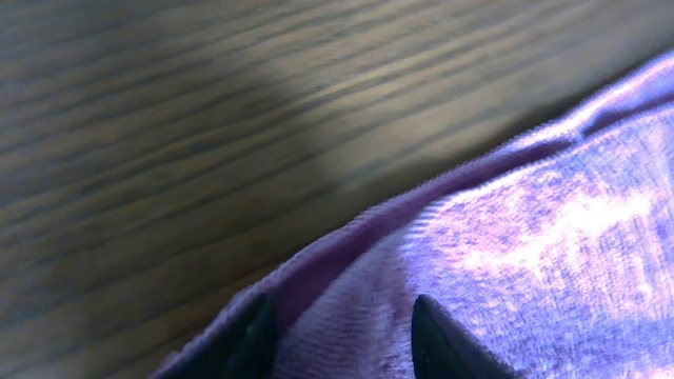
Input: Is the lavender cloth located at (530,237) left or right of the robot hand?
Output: right
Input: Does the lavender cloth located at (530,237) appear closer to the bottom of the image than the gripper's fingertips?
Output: no
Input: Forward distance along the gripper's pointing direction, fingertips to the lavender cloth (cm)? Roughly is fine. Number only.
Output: 3
